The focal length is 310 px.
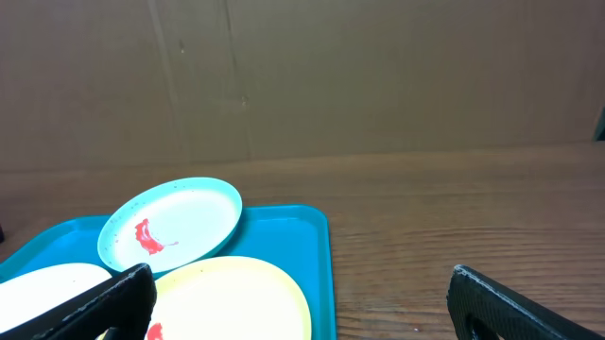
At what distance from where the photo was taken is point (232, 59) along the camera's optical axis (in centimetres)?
56.9

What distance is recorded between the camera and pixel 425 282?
31.2 centimetres

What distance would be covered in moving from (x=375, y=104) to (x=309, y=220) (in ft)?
0.913

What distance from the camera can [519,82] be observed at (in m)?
0.534

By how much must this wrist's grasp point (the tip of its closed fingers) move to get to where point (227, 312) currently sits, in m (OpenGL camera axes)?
(-0.071, -0.106, -0.205)

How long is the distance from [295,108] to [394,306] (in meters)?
0.404

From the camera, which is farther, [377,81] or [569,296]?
[377,81]

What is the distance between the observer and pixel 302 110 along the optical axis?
1.948 ft

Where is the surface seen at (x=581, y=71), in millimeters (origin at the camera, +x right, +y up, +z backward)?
(480, 166, -518)

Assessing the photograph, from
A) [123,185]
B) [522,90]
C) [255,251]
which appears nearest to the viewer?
[255,251]

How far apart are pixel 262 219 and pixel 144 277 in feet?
1.152

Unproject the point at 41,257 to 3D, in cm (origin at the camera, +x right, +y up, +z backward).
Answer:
(-34.9, -12.0, -41.0)

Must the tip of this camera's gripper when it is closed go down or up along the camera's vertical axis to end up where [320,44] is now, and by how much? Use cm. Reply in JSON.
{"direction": "up", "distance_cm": 25.5}

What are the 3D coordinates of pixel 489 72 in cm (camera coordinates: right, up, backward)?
(33.2, 16.9, -53.3)

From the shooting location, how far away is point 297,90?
1.902 ft

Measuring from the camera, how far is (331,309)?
281mm

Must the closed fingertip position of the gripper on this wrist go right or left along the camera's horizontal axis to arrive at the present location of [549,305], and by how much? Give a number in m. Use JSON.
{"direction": "right", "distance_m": 0.226}

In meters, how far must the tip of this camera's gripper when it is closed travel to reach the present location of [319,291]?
0.237

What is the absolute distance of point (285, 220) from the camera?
432 mm

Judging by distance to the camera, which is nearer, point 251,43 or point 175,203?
point 175,203

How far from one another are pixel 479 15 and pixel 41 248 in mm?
753

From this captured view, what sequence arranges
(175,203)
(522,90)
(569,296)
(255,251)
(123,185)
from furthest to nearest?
(123,185)
(522,90)
(175,203)
(255,251)
(569,296)

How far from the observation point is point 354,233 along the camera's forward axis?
394mm

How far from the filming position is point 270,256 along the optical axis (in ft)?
1.207

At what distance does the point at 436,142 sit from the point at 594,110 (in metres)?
0.269

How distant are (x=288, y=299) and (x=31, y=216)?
0.504m

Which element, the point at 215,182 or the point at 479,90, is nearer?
the point at 215,182
